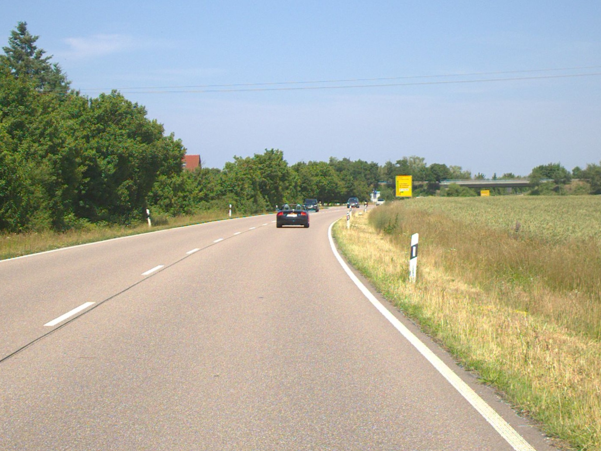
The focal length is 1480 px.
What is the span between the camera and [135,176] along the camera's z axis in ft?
258

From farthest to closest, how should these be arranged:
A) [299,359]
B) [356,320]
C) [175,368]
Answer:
[356,320], [299,359], [175,368]

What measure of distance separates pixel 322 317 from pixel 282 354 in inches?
179

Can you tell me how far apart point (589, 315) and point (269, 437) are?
10646 millimetres

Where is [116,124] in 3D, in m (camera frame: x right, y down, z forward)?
(-9.41, -5.15, 75.63)

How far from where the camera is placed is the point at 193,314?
62.7ft

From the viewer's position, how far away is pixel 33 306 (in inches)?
805

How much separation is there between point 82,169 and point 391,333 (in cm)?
5135

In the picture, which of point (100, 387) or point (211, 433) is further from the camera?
point (100, 387)

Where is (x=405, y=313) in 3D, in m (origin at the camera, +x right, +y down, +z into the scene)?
(1.37, 1.15, 19.40)

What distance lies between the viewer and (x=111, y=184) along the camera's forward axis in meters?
75.2

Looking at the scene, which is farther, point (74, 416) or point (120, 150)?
point (120, 150)

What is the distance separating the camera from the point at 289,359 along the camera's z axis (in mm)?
14047

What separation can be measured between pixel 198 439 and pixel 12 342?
6439 mm

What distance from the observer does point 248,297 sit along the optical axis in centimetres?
2252

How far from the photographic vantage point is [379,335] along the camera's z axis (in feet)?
54.3

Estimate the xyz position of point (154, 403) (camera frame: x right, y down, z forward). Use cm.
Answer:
(-108, 131, 1095)

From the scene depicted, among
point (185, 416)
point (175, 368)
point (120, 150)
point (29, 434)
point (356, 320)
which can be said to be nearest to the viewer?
point (29, 434)

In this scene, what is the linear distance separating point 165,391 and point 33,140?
54.5m

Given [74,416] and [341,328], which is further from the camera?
[341,328]

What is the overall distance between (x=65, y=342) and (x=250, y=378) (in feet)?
11.7

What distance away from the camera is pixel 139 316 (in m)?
18.9

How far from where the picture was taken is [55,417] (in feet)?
33.6
